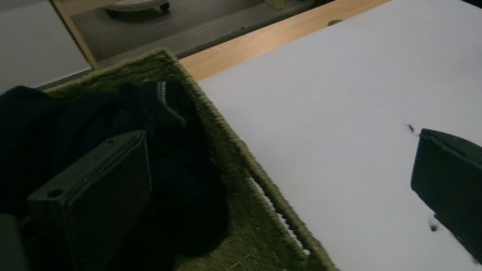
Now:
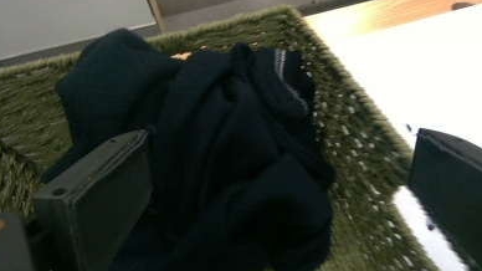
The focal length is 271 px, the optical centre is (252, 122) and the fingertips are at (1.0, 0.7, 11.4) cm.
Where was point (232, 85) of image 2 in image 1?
[114, 114]
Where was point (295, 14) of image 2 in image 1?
[168, 53]
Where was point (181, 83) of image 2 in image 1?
[65, 120]
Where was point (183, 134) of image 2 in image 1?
[70, 156]
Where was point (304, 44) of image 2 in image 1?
[180, 74]
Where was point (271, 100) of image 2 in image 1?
[152, 120]
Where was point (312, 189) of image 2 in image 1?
[185, 180]
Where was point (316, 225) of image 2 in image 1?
[192, 204]
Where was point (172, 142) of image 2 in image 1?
[61, 163]
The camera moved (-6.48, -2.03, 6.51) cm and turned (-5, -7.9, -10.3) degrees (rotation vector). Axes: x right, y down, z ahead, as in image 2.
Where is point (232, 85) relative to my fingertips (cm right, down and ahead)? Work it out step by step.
In image 1: (114, 114)
Lens distortion: small
Without the rotation = (114, 114) rotated by (5, 7.9, 10.3) degrees = (162, 71)
Disparity in x = 162 - 232 = -70 px
Pixels from centre = 162 - 252 = -90 px
Depth = (focal length · move right - pixels from centre · move ahead) / disparity = (271 · (-6.48) - (-90) · 6.51) / (-70) = (-1756.08 - (-585.9)) / (-70) = -1170.18 / (-70) = 16.7 cm
Right of the camera = (x - centre x) · depth / focal length = (232 - 252) · 16.7 / 271 = -1.2 cm
Down from the camera = (y - centre y) · depth / focal length = (85 - 122) · 16.7 / 271 = -2.3 cm
Offset = (right, down, depth) - fingertips = (-1.2, -2.3, 16.7) - (1.0, 0.7, 11.4) = (-2.2, -3.0, 5.3) cm
Would the fingertips close on that exact spot? no
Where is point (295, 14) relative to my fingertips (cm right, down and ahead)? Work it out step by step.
In image 1: (168, 53)
Lens distortion: small
Without the rotation = (168, 53) rotated by (5, 7.9, 10.3) degrees = (221, 19)
Disparity in x = 221 - 295 = -74 px
Pixels from centre = 221 - 252 = -31 px
Depth = (focal length · move right - pixels from centre · move ahead) / disparity = (271 · (-6.48) - (-31) · 6.51) / (-74) = (-1756.08 - (-201.81)) / (-74) = -1554.27 / (-74) = 21.0 cm
Right of the camera = (x - centre x) · depth / focal length = (295 - 252) · 21.0 / 271 = 3.3 cm
Down from the camera = (y - centre y) · depth / focal length = (14 - 122) · 21.0 / 271 = -8.4 cm
Offset = (right, down, depth) - fingertips = (3.3, -8.4, 21.0) - (1.0, 0.7, 11.4) = (2.3, -9.1, 9.6) cm
Would the fingertips close on that exact spot? no
